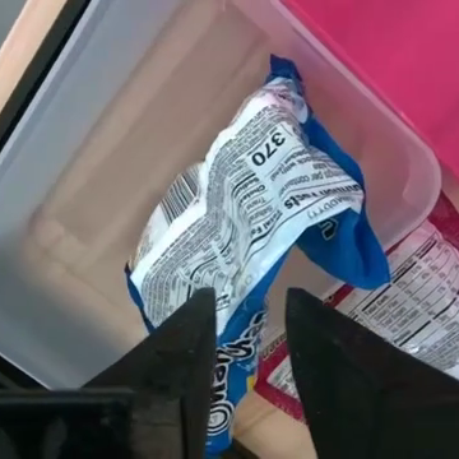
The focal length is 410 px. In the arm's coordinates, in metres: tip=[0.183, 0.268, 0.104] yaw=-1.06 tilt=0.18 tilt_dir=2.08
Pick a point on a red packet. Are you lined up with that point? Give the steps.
Red packet: pixel (453, 318)
Going straight down, the gripper lands at: (256, 284)
Error right in the image ≈ 0.080 m
Error up in the image ≈ -0.039 m
Image right, in the arm's axes = (cos(yaw), sin(yaw)) = (cos(-1.06), sin(-1.06)) = (0.489, -0.872)
Image up, in the arm's axes = (-sin(yaw), cos(yaw)) = (0.872, 0.489)
Move = error right × image right + error up × image up = 0.080 × (0.489, -0.872) + (-0.039) × (0.872, 0.489) = (0.005, -0.089) m
Goal = tip + move = (0.183, 0.268) + (0.005, -0.089) = (0.188, 0.179) m
Length of the move = √(0.005² + (-0.089)²) = 0.089 m
Lined up (within 0.02 m)? 0.089 ≥ 0.02, so no
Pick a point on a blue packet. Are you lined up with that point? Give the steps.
Blue packet: pixel (247, 203)
Going straight down, the gripper lands at: (256, 284)
Error right in the image ≈ -0.004 m
Error up in the image ≈ 0.019 m
Image right, in the arm's axes = (cos(yaw), sin(yaw)) = (cos(-1.06), sin(-1.06)) = (0.489, -0.872)
Image up, in the arm's axes = (-sin(yaw), cos(yaw)) = (0.872, 0.489)
Move = error right × image right + error up × image up = -0.004 × (0.489, -0.872) + 0.019 × (0.872, 0.489) = (0.015, 0.013) m
Goal = tip + move = (0.183, 0.268) + (0.015, 0.013) = (0.198, 0.281) m
Length of the move = √(0.015² + 0.013²) = 0.01985 m
Lined up (within 0.02 m)? 0.01985 < 0.02, so yes
